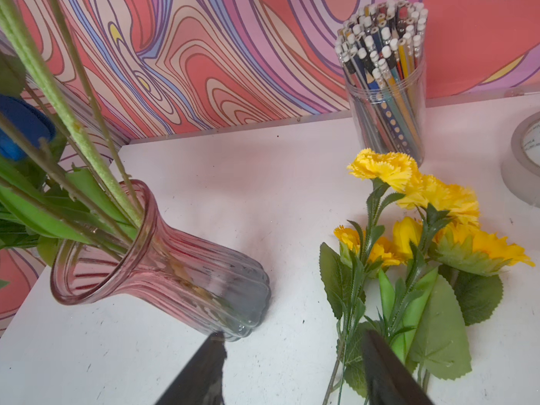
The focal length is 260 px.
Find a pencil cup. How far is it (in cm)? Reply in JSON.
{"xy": [388, 109], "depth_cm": 28.3}
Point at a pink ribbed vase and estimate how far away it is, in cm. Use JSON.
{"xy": [201, 280], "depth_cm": 26.6}
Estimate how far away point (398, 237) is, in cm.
28.2
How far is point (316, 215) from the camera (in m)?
0.397
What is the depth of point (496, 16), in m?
0.329
